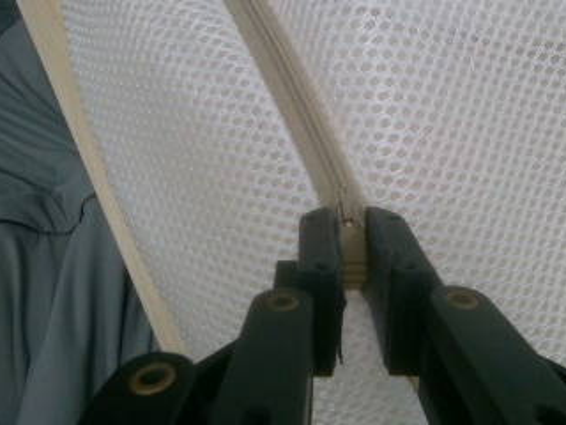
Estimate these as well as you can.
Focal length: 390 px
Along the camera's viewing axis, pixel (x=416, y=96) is 5 inches out.
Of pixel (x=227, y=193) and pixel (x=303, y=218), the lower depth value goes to pixel (x=303, y=218).
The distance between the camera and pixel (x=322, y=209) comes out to 4 inches.
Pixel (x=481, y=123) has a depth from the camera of 5 inches.
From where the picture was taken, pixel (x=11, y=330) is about 9 inches away.
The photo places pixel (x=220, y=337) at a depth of 5 inches.
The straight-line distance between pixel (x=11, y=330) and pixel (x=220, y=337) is 6 inches.
